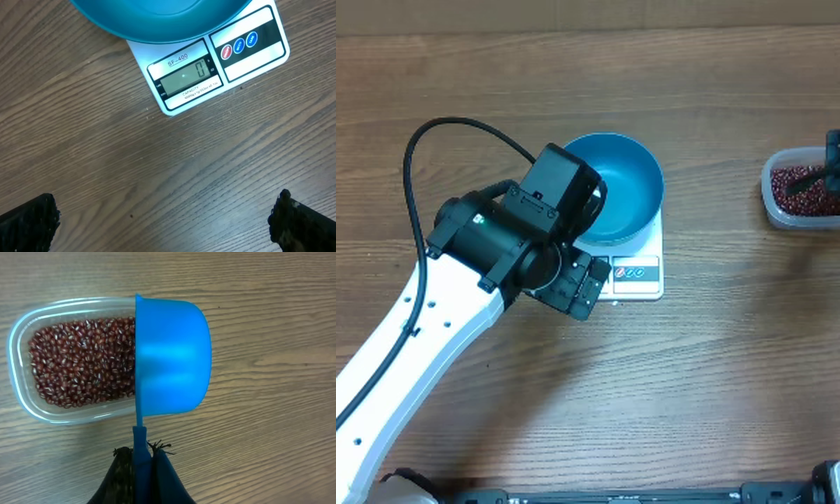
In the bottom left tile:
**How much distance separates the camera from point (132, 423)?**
Close to 30.8 cm.

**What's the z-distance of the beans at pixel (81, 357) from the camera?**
24.0 cm, roughly.

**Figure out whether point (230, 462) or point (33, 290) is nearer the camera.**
Closer: point (33, 290)

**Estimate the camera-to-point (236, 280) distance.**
It's 36.4 cm away.

